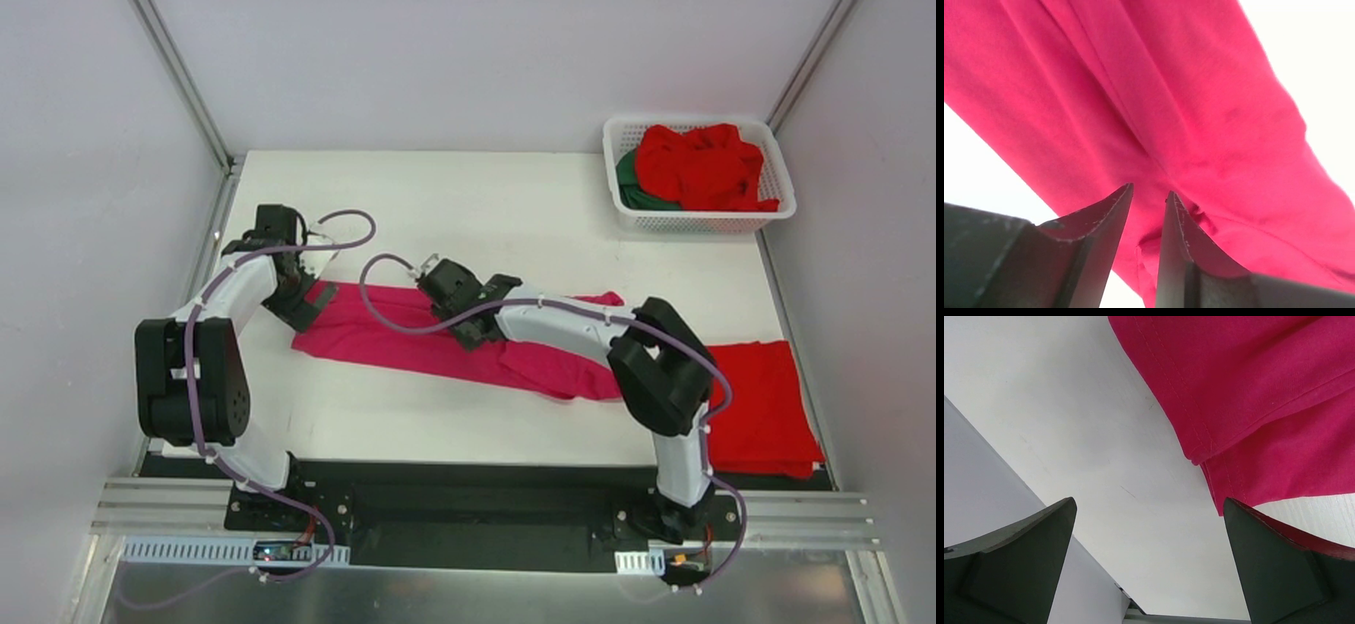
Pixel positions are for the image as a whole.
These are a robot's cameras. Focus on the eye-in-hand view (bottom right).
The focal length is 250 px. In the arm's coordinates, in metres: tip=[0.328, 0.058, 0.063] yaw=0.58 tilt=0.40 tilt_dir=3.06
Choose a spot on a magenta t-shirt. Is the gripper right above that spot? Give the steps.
Magenta t-shirt: pixel (1278, 393)
Spot straight below the gripper: (1167, 459)
Offset right in the image ≈ 0.059 m
Offset up in the image ≈ 0.061 m
Image right, in the arm's axes = (cos(yaw), sin(yaw)) = (cos(0.58), sin(0.58)) = (0.836, 0.548)
Image up, in the arm's axes = (-sin(yaw), cos(yaw)) = (-0.548, 0.836)
Move = offset right × image right + offset up × image up = 0.059 × (0.836, 0.548) + 0.061 × (-0.548, 0.836) = (0.016, 0.083) m
Goal = tip + move = (0.328, 0.058) + (0.016, 0.083) = (0.344, 0.141) m
Length of the move = √(0.016² + 0.083²) = 0.085 m
Lined up (within 0.02 m)? 0.085 ≥ 0.02, so no
